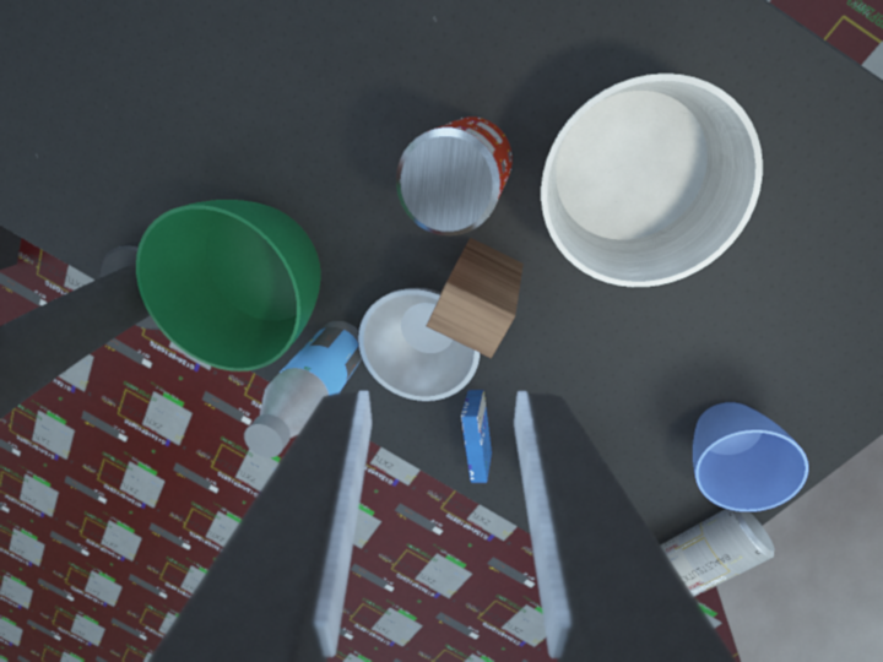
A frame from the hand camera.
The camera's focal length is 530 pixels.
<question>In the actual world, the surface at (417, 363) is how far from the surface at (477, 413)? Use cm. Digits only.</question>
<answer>8</answer>
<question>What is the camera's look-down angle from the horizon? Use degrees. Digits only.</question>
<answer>63</answer>
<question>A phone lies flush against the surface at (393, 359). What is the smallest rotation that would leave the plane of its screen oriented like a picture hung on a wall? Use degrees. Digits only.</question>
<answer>34</answer>
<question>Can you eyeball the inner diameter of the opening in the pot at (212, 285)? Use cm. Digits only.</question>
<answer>14</answer>
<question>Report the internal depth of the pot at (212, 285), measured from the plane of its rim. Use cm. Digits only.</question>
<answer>8</answer>
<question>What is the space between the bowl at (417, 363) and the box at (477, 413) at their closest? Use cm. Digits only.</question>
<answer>2</answer>
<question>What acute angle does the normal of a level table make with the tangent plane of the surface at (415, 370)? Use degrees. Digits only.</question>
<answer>36</answer>
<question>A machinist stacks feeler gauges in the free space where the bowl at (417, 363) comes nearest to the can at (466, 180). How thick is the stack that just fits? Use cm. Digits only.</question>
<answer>7</answer>
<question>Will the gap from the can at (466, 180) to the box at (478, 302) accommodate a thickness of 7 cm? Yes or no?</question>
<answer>No.</answer>
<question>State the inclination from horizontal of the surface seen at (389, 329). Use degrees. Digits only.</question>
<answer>50</answer>
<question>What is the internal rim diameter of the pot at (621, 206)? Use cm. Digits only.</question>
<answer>12</answer>
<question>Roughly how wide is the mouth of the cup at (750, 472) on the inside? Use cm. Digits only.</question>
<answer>8</answer>
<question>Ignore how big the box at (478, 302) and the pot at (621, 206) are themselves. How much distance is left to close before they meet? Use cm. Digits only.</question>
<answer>5</answer>
